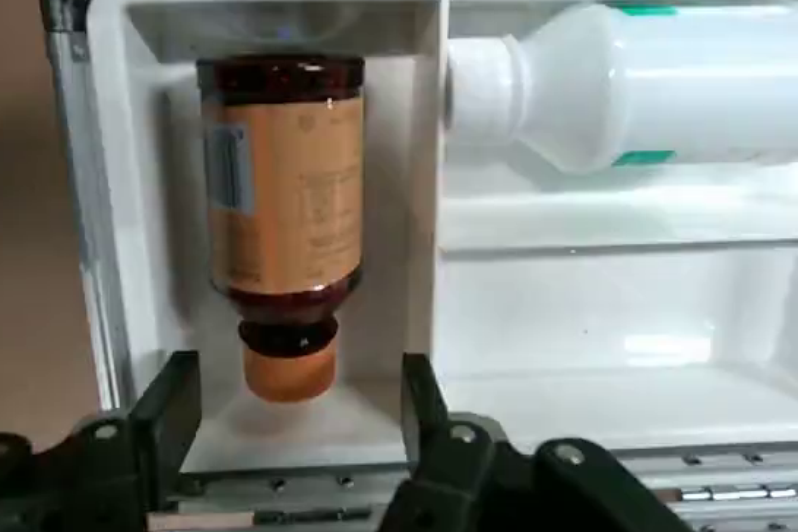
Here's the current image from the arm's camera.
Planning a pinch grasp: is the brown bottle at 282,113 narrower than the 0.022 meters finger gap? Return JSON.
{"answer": false}
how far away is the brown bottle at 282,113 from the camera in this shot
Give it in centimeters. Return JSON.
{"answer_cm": 13.4}
